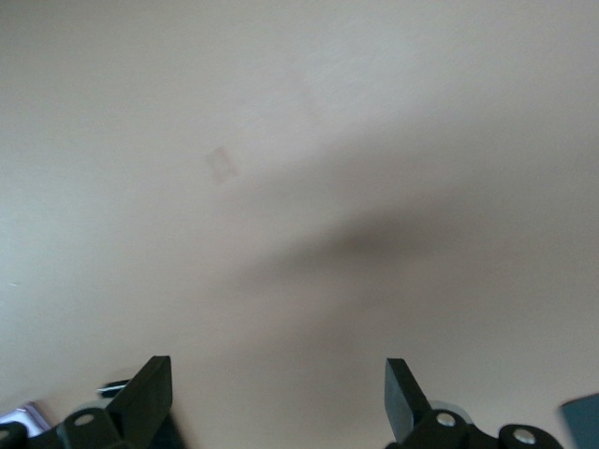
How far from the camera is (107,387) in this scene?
42.9cm

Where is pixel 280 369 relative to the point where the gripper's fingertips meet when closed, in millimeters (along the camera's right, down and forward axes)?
(-14, 91, 228)

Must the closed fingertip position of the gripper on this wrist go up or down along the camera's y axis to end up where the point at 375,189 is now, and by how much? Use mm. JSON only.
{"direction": "up", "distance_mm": 97}

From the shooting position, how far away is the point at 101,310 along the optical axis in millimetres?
398

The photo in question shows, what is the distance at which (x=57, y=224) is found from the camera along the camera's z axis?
1.220 feet

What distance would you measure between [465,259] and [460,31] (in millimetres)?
191

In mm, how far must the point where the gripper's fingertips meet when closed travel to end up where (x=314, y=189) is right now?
193

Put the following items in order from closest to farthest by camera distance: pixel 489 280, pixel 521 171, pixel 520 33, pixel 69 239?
1. pixel 520 33
2. pixel 521 171
3. pixel 489 280
4. pixel 69 239

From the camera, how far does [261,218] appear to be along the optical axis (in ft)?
1.13

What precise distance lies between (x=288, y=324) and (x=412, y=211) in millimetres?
167

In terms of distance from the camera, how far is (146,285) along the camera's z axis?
38.1 cm

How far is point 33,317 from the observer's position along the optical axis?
1.352 ft

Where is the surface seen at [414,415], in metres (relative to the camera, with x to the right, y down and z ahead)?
(0.035, 0.058, 0.112)

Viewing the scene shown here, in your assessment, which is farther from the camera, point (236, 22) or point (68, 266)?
point (68, 266)

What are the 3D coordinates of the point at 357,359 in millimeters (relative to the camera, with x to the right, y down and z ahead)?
(58, 136, 376)

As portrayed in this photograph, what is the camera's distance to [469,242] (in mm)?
327

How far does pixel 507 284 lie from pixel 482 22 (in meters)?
0.22

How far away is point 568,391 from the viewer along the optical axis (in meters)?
0.36

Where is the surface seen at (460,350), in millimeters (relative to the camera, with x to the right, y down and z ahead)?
(157, 121, 359)

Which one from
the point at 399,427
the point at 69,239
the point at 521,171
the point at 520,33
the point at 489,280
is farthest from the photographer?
the point at 69,239

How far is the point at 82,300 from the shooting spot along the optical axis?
15.62 inches

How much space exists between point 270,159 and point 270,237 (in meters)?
0.07

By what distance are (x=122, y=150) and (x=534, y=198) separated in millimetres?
374

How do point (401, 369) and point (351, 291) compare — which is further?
point (351, 291)

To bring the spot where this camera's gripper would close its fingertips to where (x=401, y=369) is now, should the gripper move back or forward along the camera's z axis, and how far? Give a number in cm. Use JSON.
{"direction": "back", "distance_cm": 3.0}

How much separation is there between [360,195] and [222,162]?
0.426 feet

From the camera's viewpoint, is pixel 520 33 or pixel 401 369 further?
pixel 520 33
